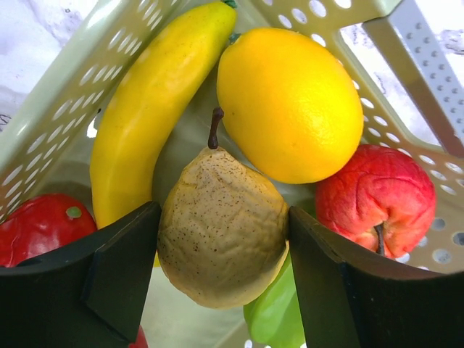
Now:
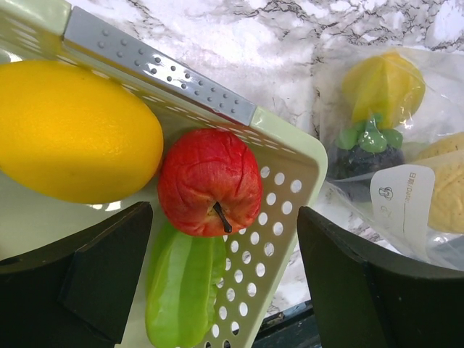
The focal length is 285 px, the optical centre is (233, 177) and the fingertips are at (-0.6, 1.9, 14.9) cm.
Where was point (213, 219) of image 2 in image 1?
[369, 237]
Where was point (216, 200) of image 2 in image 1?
[387, 220]
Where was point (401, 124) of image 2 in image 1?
out of view
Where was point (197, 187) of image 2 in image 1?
[380, 200]
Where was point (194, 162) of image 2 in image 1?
[385, 175]
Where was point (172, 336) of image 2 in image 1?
[269, 332]
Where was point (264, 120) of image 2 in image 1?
out of view
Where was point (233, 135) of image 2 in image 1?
[417, 163]
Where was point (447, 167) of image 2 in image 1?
out of view
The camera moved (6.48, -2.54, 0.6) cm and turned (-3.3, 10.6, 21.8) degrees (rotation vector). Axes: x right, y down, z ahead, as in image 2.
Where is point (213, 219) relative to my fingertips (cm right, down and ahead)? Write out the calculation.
In image 1: (369, 237)
Lens distortion: small
With the camera's turn undone = (369, 237) rotated by (3.3, -10.6, -21.8) degrees = (318, 176)
Parallax in x = 318 − 213 = 105 px
Pixels from centre = 318 − 233 = 85 px
Depth = (focal length × move right − pixels from centre × move ahead) / parallax = (285 × 6.48 − 85 × 0.6) / 105 = (1846.8 − 51) / 105 = 1795.8 / 105 = 17.1 cm
Right of the camera = (x − centre x) × depth / focal length = (213 − 233) × 17.1 / 285 = -1.2 cm
Down from the camera = (y − centre y) × depth / focal length = (219 − 177) × 17.1 / 285 = 2.5 cm
From the fingertips = (right, down, depth) − fingertips = (-1.2, 2.5, 17.1) − (-0.6, 1.9, 14.9) = (-0.6, 0.6, 2.2) cm
Would closing now pinch that exact spot? no
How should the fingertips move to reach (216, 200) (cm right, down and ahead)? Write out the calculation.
In image 1: (387, 220)
Lens distortion: small
With the camera's turn undone = (387, 220) rotated by (3.3, -10.6, -21.8) degrees = (327, 155)
Parallax in x = 327 − 216 = 111 px
Pixels from centre = 327 − 233 = 94 px
Depth = (focal length × move right − pixels from centre × move ahead) / parallax = (285 × 6.48 − 94 × 0.6) / 111 = (1846.8 − 56.4) / 111 = 1790.4 / 111 = 16.1 cm
Right of the camera = (x − centre x) × depth / focal length = (216 − 233) × 16.1 / 285 = -1.0 cm
Down from the camera = (y − centre y) × depth / focal length = (200 − 177) × 16.1 / 285 = 1.3 cm
From the fingertips = (right, down, depth) − fingertips = (-1.0, 1.3, 16.1) − (-0.6, 1.9, 14.9) = (-0.4, -0.6, 1.2) cm
Would closing now pinch that exact spot? maybe
